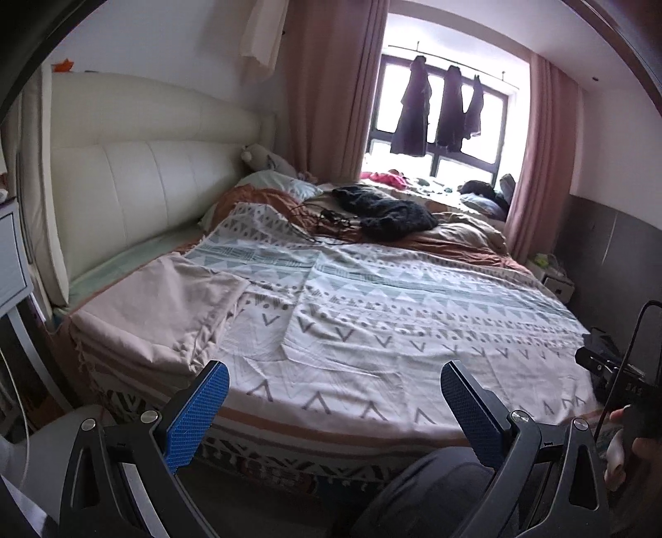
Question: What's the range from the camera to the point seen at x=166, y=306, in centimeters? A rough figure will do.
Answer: 41cm.

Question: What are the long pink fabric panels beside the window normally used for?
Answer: Blocking light and giving privacy

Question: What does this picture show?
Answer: It shows a bedroom with a rumpled bed, pink curtains and clothes hanging by the window, with a gripper's two fingers in the foreground.

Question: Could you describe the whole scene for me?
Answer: A bedroom with a large, unmade bed is seen through a wide-angle view, with a pale padded headboard on the left and patterned bedding spread across the mattress. Dark clothes hang in front of a bright window framed by pink curtains. Two black gripper fingers with blue pads reach in from the bottom of the view.

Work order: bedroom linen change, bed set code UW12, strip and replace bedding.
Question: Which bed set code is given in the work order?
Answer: The bed set code is UW12.

